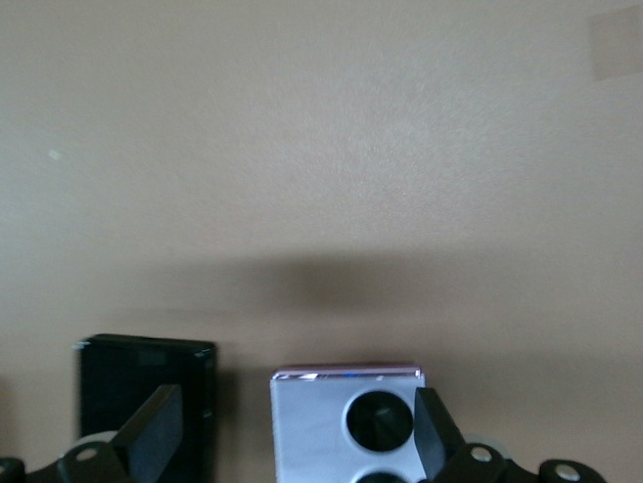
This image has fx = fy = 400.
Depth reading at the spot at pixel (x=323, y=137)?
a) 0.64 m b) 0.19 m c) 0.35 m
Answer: b)
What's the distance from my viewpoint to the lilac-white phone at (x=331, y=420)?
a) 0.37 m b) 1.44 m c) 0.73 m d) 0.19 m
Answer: d)
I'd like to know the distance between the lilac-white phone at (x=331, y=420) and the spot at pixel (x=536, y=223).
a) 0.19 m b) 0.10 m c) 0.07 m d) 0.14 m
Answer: d)
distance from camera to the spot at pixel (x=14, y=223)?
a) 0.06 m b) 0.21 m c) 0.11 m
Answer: b)
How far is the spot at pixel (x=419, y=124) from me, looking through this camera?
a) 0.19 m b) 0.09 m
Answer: a)
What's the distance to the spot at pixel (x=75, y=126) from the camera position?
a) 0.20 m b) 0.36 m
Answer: a)
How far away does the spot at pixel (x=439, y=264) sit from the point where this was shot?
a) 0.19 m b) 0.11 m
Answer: a)
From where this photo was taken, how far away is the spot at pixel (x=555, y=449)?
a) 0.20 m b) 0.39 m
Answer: a)
